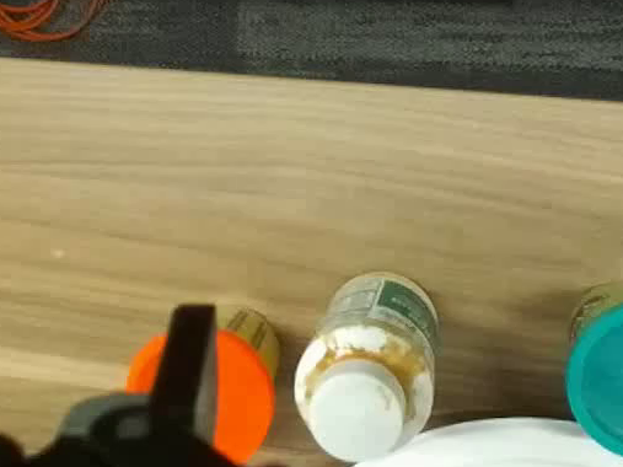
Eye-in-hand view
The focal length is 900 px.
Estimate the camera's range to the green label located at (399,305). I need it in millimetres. 302
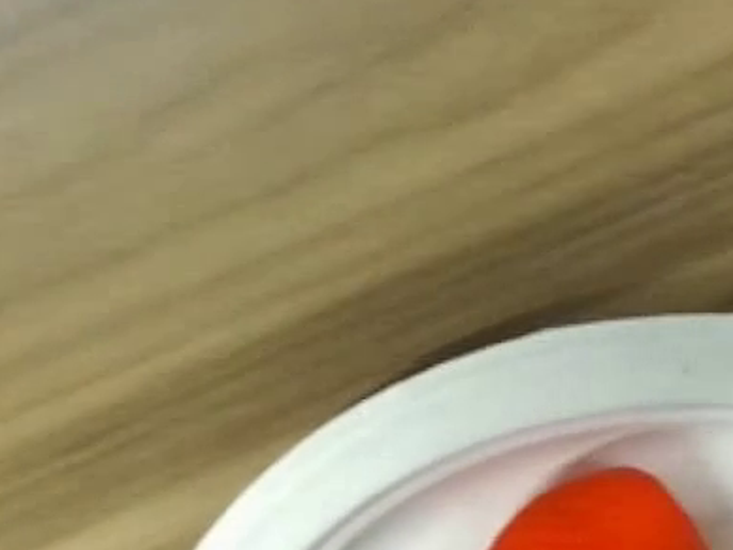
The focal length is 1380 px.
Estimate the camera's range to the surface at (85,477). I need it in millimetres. 267
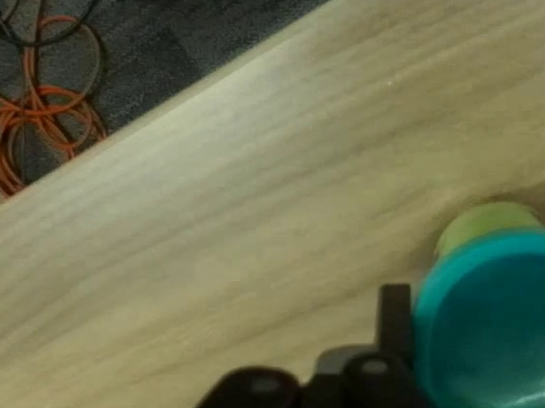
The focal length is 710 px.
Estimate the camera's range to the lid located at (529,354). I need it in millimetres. 149
